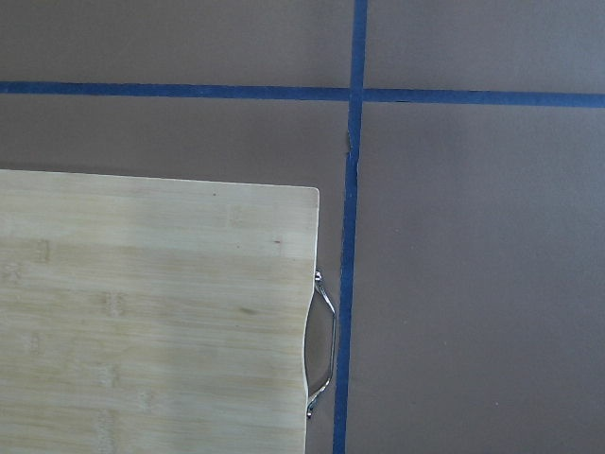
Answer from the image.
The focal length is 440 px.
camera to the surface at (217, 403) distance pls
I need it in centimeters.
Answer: 34.6 centimeters
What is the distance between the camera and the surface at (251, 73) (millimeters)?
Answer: 350 millimeters
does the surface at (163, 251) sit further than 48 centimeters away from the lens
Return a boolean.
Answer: false
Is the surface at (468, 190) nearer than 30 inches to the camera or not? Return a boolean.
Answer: true
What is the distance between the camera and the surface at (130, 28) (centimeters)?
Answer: 35.6 centimeters
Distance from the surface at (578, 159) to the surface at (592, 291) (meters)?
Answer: 0.103 meters
